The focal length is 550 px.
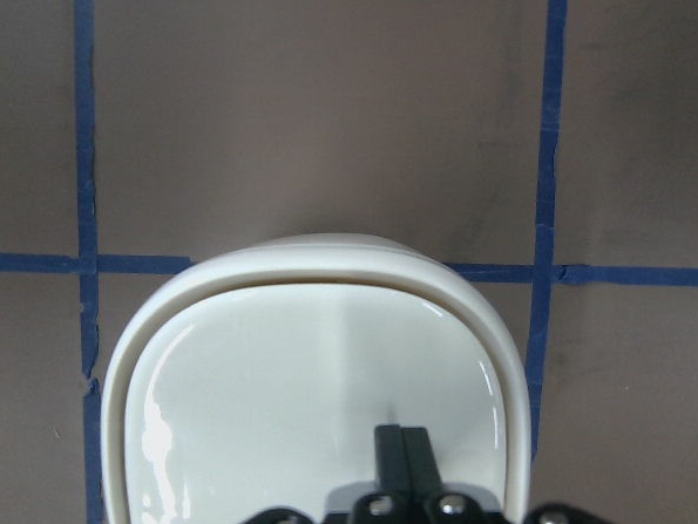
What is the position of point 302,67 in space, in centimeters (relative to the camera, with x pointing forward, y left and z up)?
(28.0, 2.4, 10.0)

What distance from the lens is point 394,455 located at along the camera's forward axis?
0.450 feet

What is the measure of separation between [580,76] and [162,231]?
0.761 ft

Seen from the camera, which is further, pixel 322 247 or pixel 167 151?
pixel 167 151

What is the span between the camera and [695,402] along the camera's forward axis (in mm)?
298

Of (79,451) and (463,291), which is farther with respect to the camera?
(79,451)

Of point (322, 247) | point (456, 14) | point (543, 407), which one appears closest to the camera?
point (322, 247)

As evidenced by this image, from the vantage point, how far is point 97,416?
305 millimetres

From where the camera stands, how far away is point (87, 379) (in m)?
0.302

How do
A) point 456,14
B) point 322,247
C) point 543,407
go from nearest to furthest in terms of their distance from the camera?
1. point 322,247
2. point 456,14
3. point 543,407

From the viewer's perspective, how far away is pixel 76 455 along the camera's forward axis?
0.308m

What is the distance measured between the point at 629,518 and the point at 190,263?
286 mm

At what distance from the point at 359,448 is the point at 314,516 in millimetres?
28

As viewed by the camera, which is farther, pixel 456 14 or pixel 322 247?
pixel 456 14

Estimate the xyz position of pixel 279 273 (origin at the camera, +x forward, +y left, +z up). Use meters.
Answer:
(0.162, 0.021, -0.003)

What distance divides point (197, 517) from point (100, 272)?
0.165m

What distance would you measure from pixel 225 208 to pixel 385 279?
15.2 centimetres

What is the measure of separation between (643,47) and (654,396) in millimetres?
187

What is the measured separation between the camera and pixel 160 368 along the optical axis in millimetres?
168

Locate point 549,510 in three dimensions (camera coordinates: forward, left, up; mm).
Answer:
(106, -40, -49)

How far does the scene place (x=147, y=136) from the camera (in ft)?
0.936

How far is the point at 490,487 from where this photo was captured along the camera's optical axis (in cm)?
17.1

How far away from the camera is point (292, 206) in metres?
0.288
